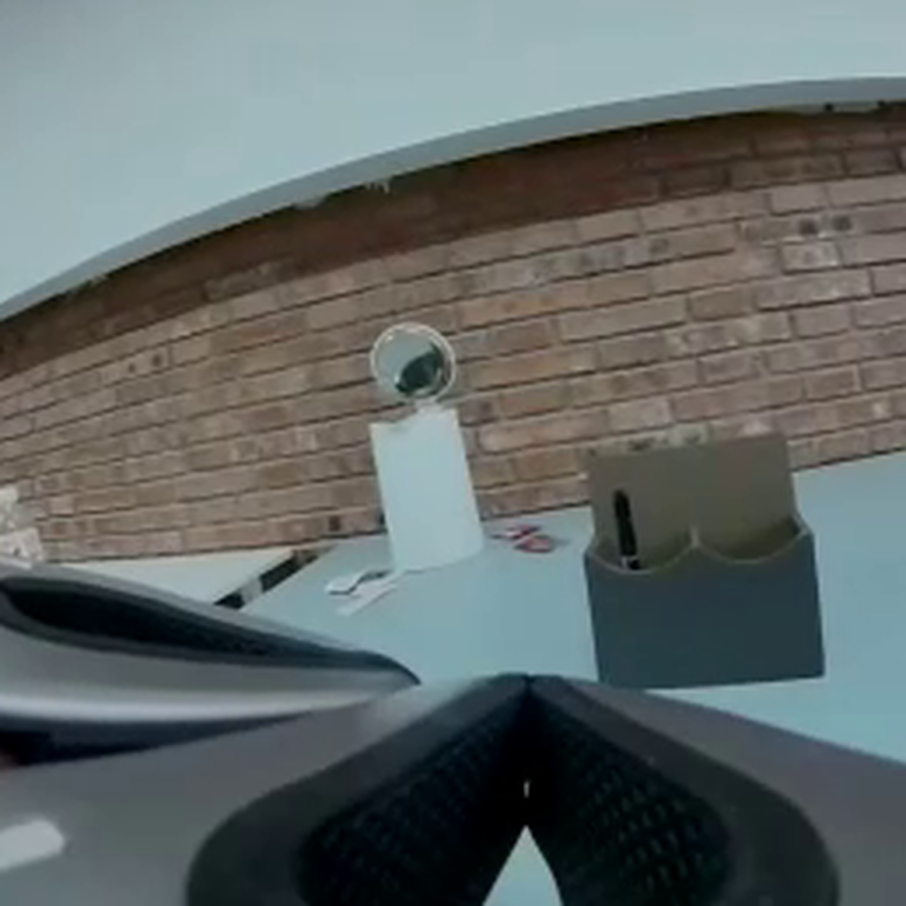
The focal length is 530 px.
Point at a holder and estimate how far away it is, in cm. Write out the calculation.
Pixel: (704, 568)
Opposite edges: (584, 574), (814, 554)
Apparent size = sqrt((814 - 584)**2 + (574 - 554)**2) = 231 px
Physical size ~ 15.6 cm
Depth = focal length * physical size / apparent size = 530 * 15.6 / 231 = 35.8 cm
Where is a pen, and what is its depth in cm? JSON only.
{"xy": [624, 526], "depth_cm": 35.1}
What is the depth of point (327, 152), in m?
0.810
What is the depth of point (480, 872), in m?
0.082
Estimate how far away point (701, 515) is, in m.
0.381
